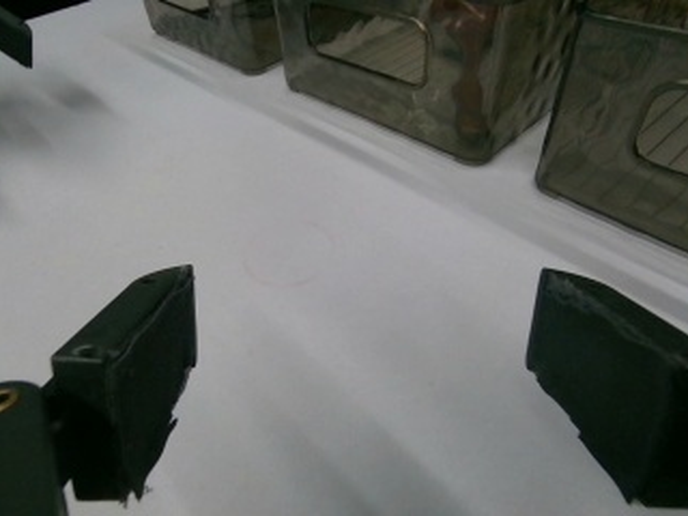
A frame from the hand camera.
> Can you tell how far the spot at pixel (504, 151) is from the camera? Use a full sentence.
The camera's distance to the spot at pixel (504, 151) comes out to 0.240 metres.
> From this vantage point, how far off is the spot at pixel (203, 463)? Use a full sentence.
The distance between the lens and the spot at pixel (203, 463) is 0.141 metres.
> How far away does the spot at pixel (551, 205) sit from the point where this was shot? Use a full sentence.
The spot at pixel (551, 205) is at a depth of 0.210 metres.
